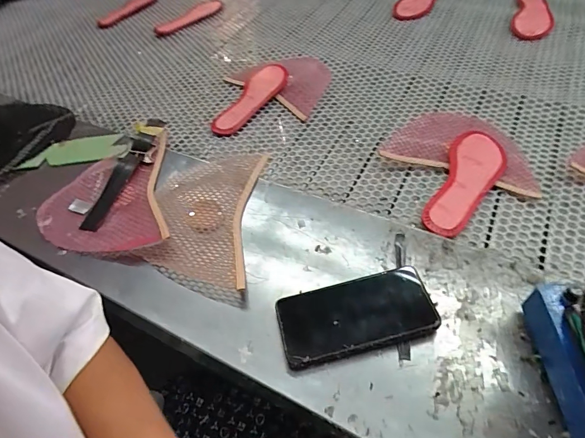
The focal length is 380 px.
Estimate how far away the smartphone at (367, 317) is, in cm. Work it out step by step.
Edge pixels: (281, 336), (430, 297)
Physical size across the line of sight ≈ 16.8 cm
Size in the image = √((430 − 281)² + (336 − 297)²) = 154 px
Depth = focal length × physical size ÷ size in the image = 380 × 16.8 ÷ 154 = 41.5 cm
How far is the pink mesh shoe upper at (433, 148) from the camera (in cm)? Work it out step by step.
Edge pixels: (379, 147), (541, 193)
Physical size across the line of sight ≈ 27.6 cm
Size in the image = √((541 − 379)² + (193 − 147)²) = 168 px
Depth = focal length × physical size ÷ size in the image = 380 × 27.6 ÷ 168 = 62.4 cm
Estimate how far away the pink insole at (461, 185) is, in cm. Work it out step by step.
Edge pixels: (488, 135), (438, 235)
Physical size across the line of sight ≈ 16.6 cm
Size in the image = √((488 − 438)² + (235 − 135)²) = 112 px
Depth = focal length × physical size ÷ size in the image = 380 × 16.6 ÷ 112 = 56.3 cm
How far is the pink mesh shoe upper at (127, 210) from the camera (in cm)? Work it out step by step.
Edge pixels: (36, 217), (164, 156)
Physical size across the line of sight ≈ 21.0 cm
Size in the image = √((164 − 36)² + (217 − 156)²) = 142 px
Depth = focal length × physical size ÷ size in the image = 380 × 21.0 ÷ 142 = 56.2 cm
